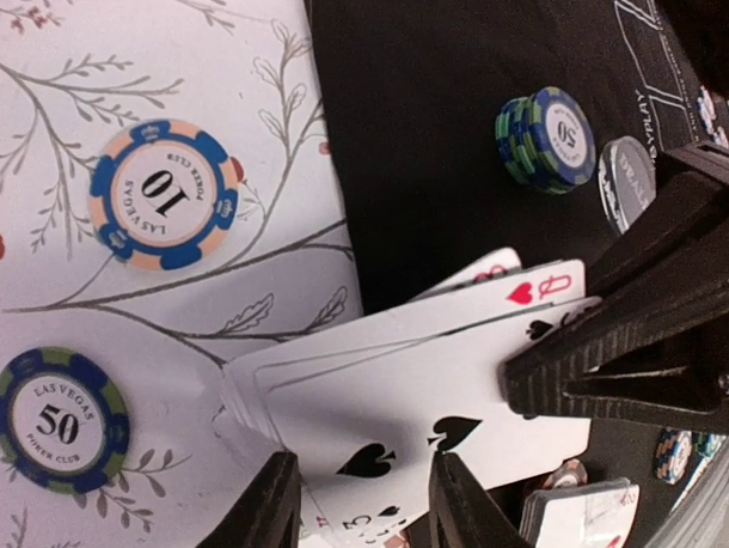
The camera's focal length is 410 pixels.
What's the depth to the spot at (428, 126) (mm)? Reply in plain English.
The distance from the camera to the spot at (428, 126) is 130mm.

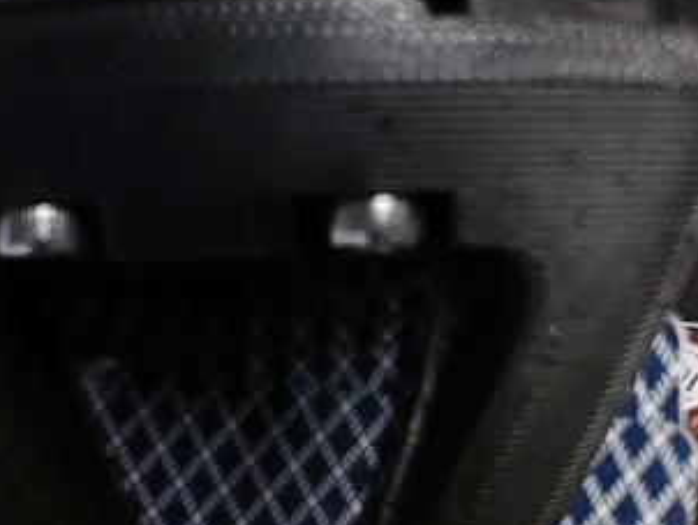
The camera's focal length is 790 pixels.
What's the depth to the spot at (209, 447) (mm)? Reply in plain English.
The distance from the camera to the spot at (209, 447) is 66mm.

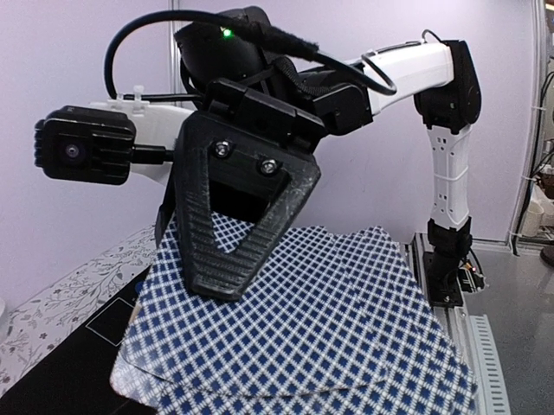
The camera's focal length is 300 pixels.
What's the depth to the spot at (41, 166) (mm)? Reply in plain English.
The distance from the camera to the spot at (41, 166) is 117mm.

